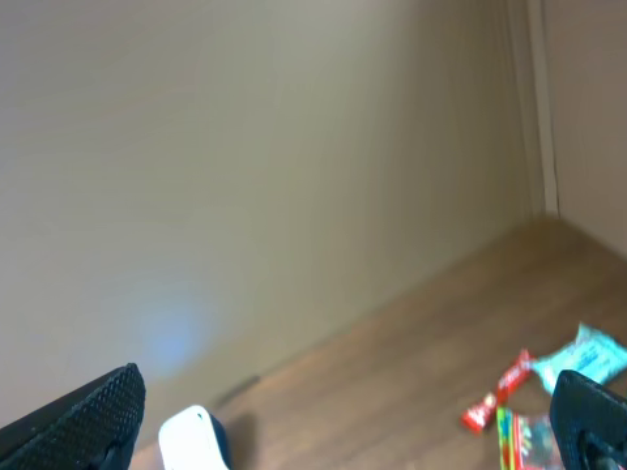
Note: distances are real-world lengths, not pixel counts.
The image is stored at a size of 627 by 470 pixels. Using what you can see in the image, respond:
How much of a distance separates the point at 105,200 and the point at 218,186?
146 mm

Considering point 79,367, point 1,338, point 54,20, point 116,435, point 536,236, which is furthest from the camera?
point 536,236

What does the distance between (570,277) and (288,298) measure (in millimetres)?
497

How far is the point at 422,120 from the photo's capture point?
0.656m

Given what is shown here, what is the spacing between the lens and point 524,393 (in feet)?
1.970

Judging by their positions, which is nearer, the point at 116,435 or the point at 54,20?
the point at 116,435

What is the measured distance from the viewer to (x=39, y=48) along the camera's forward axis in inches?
18.76

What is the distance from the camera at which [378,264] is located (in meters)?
0.780

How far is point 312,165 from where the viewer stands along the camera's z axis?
641mm

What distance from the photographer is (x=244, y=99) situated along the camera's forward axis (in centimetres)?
56.4

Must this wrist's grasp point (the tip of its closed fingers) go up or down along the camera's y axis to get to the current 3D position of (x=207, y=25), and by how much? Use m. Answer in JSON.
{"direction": "up", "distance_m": 0.282}

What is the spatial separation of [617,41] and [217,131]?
0.542 m

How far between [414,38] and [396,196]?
0.248m

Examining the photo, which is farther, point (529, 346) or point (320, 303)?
point (320, 303)

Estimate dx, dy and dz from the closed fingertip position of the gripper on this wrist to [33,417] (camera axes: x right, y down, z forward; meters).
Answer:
(-0.053, -0.005, -0.022)

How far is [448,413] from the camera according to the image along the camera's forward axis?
2.062 feet

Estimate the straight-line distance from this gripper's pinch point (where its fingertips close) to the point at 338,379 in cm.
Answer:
70.0

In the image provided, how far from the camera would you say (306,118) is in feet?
1.967

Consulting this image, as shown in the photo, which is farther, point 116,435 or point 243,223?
point 243,223

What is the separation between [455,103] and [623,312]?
42.3 cm

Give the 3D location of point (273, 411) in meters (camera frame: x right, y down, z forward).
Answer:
(-0.069, 0.316, 0.764)

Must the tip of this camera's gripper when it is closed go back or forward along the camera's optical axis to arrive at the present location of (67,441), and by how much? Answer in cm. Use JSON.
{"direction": "back", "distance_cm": 2.1}

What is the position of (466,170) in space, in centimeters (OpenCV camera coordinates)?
(27.4, -11.5, 73.3)

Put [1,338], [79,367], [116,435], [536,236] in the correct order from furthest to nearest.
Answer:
[536,236] > [79,367] > [1,338] > [116,435]

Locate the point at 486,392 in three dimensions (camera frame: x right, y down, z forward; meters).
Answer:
(0.265, 0.240, 0.626)

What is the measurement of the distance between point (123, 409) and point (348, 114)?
574 millimetres

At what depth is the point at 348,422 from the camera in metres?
0.688
